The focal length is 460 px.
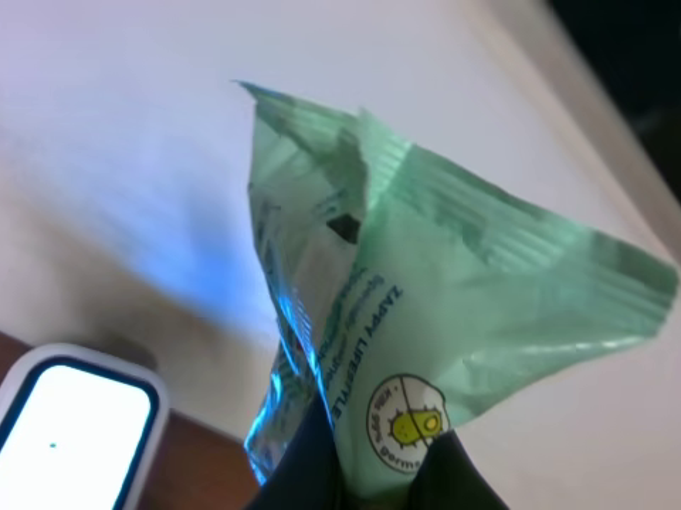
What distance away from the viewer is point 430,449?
6.4 centimetres

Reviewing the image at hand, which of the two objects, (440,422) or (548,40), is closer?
(440,422)

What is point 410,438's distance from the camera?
0.066 metres

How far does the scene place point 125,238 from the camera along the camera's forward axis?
0.275m

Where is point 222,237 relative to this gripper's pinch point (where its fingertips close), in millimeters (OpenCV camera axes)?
(-74, -45, 180)

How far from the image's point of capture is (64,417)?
255 mm

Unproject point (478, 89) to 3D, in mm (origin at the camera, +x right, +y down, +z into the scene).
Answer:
(73, -87, 237)

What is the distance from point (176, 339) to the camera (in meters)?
0.328

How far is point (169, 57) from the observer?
0.217 m

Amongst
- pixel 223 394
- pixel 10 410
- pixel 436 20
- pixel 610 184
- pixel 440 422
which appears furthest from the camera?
pixel 223 394

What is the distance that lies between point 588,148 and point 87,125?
26.7cm

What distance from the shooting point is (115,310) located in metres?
0.313

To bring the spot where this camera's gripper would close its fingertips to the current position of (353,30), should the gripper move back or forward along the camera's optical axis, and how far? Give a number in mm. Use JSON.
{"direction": "forward", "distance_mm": 125}

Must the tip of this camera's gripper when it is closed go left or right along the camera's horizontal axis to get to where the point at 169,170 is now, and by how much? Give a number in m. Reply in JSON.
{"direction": "left", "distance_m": 0.095}

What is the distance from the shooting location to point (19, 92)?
0.224 metres

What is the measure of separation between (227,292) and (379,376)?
241mm

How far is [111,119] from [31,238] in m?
0.102

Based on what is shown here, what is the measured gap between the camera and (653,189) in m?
0.270

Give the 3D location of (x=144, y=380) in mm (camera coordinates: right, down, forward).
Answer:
(-120, 77, 289)

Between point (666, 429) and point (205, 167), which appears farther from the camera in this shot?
point (666, 429)

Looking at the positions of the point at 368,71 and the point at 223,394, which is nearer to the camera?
the point at 368,71

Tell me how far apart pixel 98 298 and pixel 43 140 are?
0.359ft

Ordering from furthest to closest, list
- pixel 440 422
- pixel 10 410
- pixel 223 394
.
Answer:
1. pixel 223 394
2. pixel 10 410
3. pixel 440 422

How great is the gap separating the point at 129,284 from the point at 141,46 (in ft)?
0.485

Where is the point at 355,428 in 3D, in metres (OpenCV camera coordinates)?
(0.002, 0.027, 0.071)

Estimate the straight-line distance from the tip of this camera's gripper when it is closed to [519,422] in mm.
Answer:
338

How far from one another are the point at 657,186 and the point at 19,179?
1.200 feet
